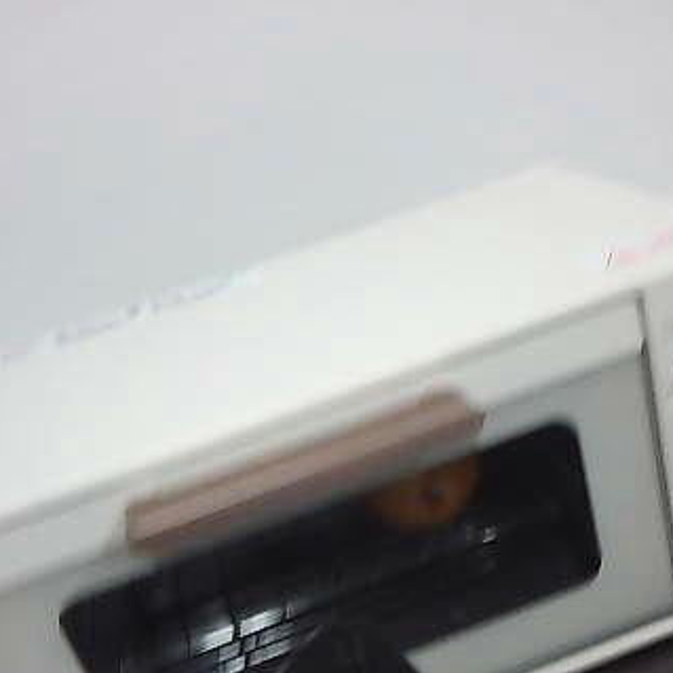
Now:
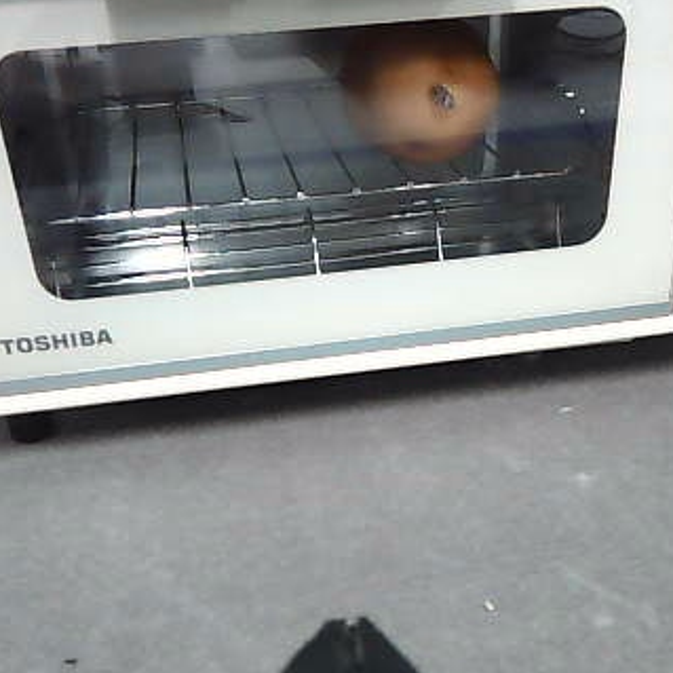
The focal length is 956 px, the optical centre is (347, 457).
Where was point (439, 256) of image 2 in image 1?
[467, 622]
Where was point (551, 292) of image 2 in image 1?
[570, 625]
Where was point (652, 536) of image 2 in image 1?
out of view
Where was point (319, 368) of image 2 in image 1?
out of view
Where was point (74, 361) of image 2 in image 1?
out of view
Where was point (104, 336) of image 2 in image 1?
out of view
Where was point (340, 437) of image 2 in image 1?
out of view
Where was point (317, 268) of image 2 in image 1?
hidden
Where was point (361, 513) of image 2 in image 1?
out of view
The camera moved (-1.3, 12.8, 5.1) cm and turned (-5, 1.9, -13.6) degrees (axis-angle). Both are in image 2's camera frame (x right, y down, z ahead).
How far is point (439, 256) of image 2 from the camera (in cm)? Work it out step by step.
Match in image 1: (467, 622)
Lens distortion: small
Corrected for the turn = (467, 622) rotated by (5, -1.9, 13.6) degrees = (402, 557)
Shift in y = 557 − 256 = 301 px
Pixels from centre = 557 − 457 = 100 px
Depth = (focal length × move down − pixels from centre × move ahead) ÷ shift = (956 × 12.8 − 100 × 5.1) ÷ 301 = (12236.8 − 510) ÷ 301 = 11726.8 ÷ 301 = 39.0 cm
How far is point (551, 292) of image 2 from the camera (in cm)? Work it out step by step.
Match in image 1: (570, 625)
Lens distortion: small
Corrected for the turn = (570, 625) rotated by (5, -1.9, 13.6) degrees = (499, 583)
Shift in y = 583 − 292 = 291 px
Pixels from centre = 583 − 457 = 126 px
Depth = (focal length × move down − pixels from centre × move ahead) ÷ shift = (956 × 12.8 − 126 × 5.1) ÷ 291 = (12236.8 − 642.6) ÷ 291 = 11594.2 ÷ 291 = 39.8 cm
